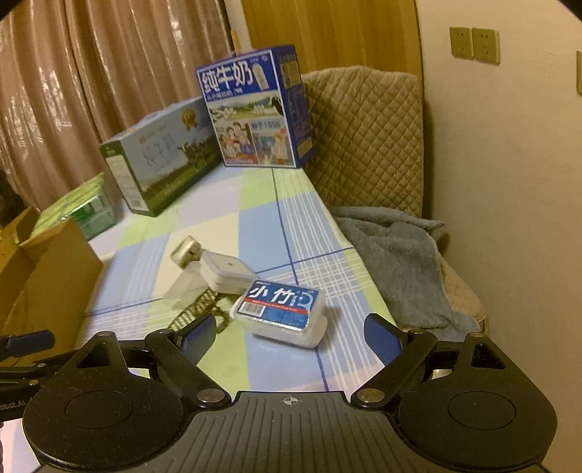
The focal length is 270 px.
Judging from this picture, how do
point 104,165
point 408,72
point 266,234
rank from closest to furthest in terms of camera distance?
point 266,234
point 408,72
point 104,165

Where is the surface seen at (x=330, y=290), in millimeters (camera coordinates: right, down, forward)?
(48, 46, 326)

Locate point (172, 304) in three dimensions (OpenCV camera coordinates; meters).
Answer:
(-0.166, 0.073, 0.353)

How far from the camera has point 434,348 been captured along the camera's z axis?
8.0 cm

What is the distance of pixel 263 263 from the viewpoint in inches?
15.15

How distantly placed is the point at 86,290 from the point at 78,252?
72mm

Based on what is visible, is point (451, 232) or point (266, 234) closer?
point (266, 234)

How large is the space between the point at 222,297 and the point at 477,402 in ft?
1.064

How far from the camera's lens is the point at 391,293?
0.603 metres

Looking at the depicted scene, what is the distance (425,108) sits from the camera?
0.703 meters

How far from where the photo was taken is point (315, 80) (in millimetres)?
576

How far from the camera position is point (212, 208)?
532 millimetres

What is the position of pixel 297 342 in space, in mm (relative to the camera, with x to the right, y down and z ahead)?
(6, 88, 256)

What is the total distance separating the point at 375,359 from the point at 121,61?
169.3 cm

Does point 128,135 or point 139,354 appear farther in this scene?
point 128,135

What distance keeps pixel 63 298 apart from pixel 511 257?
96.5cm

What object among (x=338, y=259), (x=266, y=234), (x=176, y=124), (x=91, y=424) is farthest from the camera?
(x=176, y=124)

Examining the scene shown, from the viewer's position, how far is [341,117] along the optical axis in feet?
2.063

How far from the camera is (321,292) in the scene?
0.276 meters

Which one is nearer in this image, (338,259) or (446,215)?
(338,259)

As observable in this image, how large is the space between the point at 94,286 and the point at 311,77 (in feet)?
2.207

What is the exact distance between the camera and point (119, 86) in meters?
1.048

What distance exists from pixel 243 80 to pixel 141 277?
43.6 centimetres
